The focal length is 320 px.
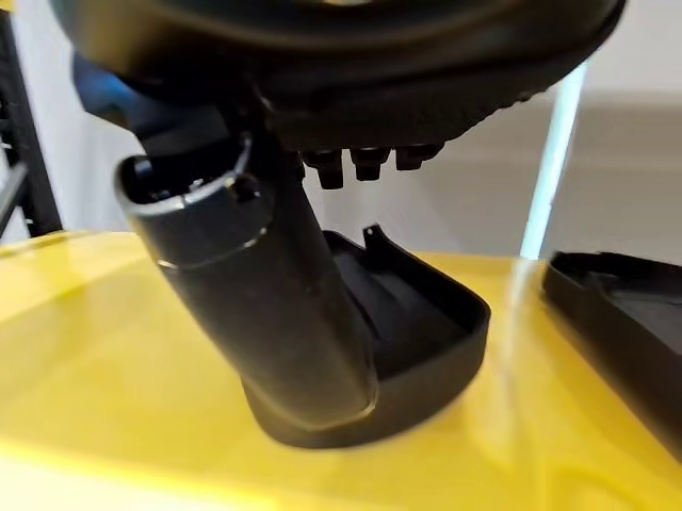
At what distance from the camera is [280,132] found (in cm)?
6.4

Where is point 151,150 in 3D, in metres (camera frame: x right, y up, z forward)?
(-0.034, 0.020, 0.058)

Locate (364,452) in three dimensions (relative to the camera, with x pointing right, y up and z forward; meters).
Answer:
(0.011, -0.080, 0.135)

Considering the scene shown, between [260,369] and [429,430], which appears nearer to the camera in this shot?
[260,369]

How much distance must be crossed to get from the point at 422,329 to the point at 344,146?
5.52 inches

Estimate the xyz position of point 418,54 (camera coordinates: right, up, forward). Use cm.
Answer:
(1.2, 3.2, 4.9)

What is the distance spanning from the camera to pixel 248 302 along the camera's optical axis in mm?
63

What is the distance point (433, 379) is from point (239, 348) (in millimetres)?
104

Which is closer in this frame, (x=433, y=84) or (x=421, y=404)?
(x=433, y=84)

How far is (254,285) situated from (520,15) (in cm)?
6.0

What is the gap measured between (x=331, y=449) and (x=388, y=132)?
0.13 m

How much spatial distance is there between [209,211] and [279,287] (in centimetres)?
1.9

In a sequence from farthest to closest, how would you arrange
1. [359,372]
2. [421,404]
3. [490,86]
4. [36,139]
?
[36,139]
[421,404]
[359,372]
[490,86]

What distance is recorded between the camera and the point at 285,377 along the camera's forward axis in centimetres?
7.5

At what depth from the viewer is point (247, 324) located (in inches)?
2.58

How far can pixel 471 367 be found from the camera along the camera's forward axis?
0.553ft

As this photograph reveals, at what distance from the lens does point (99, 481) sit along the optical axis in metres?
0.14

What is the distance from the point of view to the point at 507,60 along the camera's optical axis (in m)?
0.05

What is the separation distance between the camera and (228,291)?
61 millimetres

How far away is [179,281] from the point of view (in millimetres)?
61

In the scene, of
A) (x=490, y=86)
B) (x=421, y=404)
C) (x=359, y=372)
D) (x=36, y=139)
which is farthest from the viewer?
(x=36, y=139)

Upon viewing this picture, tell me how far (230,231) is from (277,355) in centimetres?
3.1

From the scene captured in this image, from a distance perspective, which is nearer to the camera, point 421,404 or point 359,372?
point 359,372
